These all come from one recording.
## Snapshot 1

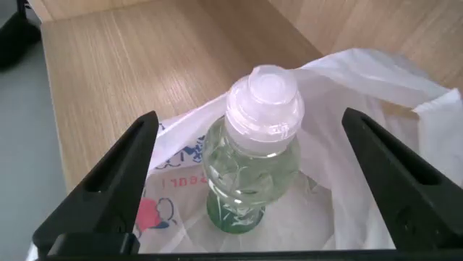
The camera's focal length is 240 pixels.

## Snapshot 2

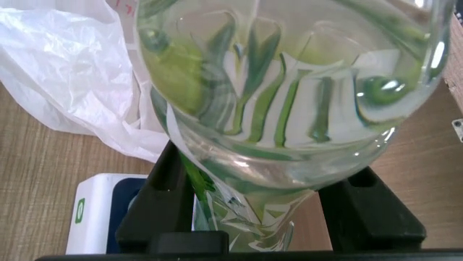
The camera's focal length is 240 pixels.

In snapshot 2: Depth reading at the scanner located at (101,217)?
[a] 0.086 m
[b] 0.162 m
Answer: [b] 0.162 m
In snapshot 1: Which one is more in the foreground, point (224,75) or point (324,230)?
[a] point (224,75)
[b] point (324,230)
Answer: [b] point (324,230)
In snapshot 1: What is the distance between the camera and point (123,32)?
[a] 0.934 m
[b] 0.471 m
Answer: [b] 0.471 m
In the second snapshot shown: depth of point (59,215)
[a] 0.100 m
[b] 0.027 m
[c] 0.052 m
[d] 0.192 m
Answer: [d] 0.192 m
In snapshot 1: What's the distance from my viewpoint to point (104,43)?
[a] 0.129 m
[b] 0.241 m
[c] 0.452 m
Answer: [c] 0.452 m
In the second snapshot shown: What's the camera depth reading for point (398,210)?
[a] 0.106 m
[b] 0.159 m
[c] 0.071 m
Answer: [c] 0.071 m
